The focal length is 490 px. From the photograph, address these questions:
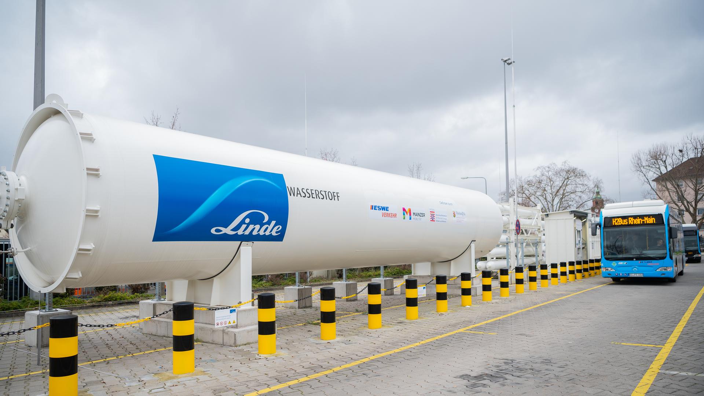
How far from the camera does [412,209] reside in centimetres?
1227

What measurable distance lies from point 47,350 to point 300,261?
4579mm

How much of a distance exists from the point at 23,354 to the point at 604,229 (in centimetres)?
1930

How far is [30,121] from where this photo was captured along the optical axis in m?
7.38

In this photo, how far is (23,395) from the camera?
5656 millimetres

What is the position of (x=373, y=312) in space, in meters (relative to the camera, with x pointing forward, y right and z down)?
(9.62, 0.43, 2.25)

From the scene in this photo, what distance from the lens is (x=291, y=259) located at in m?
9.38

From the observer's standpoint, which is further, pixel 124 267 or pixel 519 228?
pixel 519 228

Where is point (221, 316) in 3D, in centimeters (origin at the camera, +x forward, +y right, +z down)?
(785, -210, 190)

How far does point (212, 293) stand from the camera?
339 inches

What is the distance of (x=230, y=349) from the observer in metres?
7.77

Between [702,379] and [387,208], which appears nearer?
[702,379]

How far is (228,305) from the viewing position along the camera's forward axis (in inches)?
333

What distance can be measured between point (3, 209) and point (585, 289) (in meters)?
16.9

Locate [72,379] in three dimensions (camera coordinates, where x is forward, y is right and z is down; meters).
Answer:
(5.21, -2.98, 1.94)

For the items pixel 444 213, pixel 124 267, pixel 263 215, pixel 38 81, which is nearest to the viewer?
pixel 124 267

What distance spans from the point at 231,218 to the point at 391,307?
21.3 ft

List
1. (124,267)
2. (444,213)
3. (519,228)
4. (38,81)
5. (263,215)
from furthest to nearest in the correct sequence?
(519,228) → (444,213) → (38,81) → (263,215) → (124,267)

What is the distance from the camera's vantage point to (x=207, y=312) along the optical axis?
8430mm

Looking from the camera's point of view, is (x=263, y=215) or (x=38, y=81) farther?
(x=38, y=81)

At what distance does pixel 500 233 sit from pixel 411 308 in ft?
23.9

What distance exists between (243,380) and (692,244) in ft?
144

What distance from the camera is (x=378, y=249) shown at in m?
11.4
